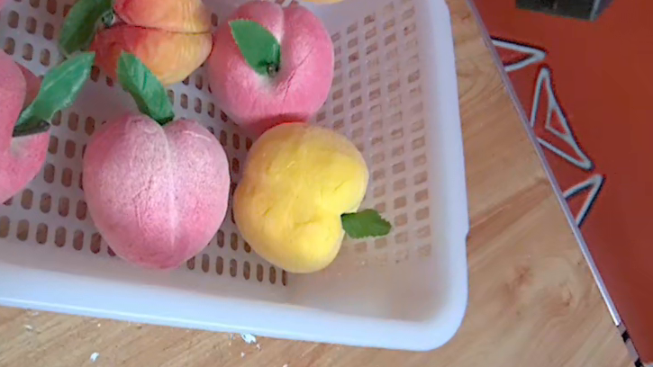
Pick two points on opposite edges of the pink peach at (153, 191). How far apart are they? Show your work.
Real size ~ 6.9 cm
Opposite edges: (83, 181), (227, 203)
Size in the image = sqrt((227 - 83)**2 + (203 - 181)**2) = 146 px
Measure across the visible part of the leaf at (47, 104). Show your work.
Real size ~ 4.1 cm
Opposite edges: (29, 134), (81, 53)
Size in the image = sqrt((81 - 29)**2 + (134 - 53)**2) = 96 px
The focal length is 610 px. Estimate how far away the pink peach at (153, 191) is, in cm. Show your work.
Distance = focal length * real size / size in the image = 610 * 6.9 / 146 = 28.8 cm
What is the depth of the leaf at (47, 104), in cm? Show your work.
Distance = focal length * real size / size in the image = 610 * 4.1 / 96 = 26.1 cm
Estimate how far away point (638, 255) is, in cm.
62.2
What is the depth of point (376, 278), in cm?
34.4
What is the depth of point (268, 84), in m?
0.339
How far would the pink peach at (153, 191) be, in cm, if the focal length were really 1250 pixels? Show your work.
Distance = focal length * real size / size in the image = 1250 * 6.9 / 146 = 59.1 cm
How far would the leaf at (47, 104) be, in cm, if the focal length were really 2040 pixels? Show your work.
Distance = focal length * real size / size in the image = 2040 * 4.1 / 96 = 87.1 cm
